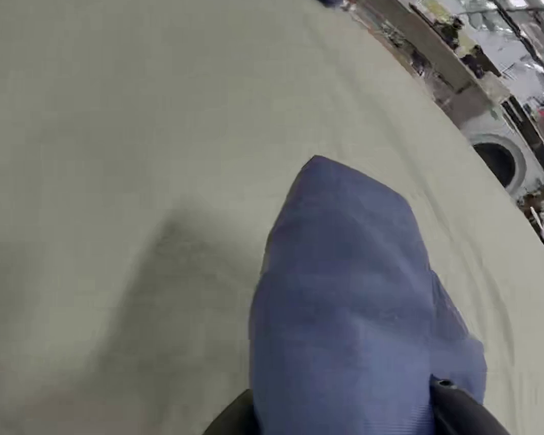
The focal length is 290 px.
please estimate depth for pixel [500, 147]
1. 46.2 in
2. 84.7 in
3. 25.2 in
1
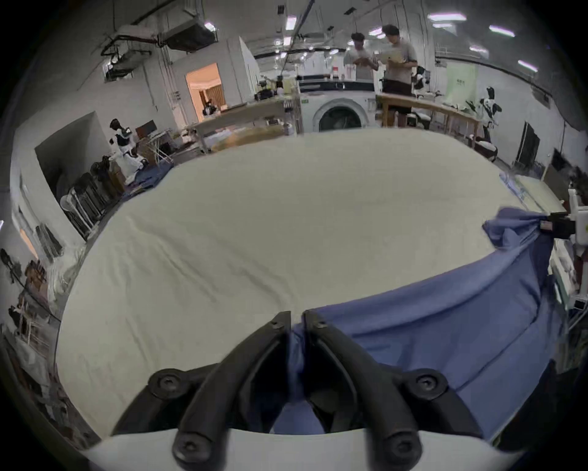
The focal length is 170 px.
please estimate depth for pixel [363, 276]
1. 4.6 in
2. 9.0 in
2
